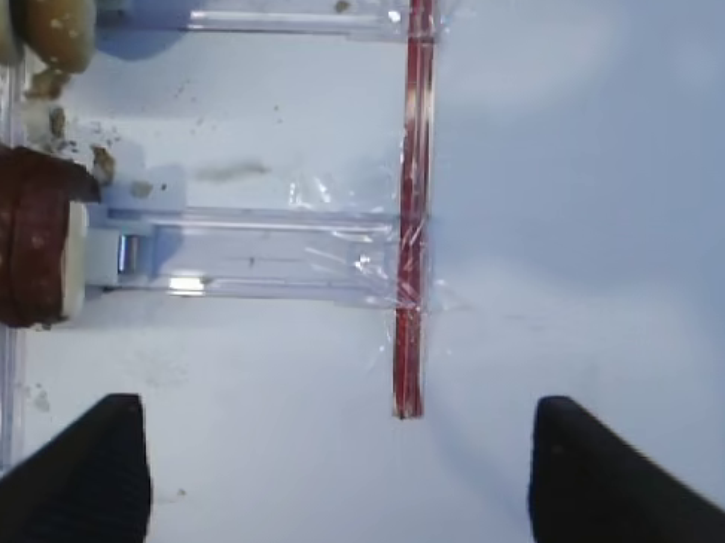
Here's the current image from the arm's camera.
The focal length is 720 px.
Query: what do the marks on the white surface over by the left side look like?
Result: there are scattered brown crumbs and small dark specks on it.
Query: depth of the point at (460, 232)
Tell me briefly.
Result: Roughly 29.3 cm.
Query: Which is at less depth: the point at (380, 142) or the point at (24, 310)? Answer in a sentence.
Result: The closer one is the point at (24, 310).
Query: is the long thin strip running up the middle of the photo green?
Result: no, that strip is red.
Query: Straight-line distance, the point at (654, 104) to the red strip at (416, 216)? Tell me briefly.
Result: approx 10.2 cm
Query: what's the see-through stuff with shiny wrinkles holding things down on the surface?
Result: clear tape
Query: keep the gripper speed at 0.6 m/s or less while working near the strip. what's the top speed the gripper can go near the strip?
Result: it can go up to 0.6 m/s.
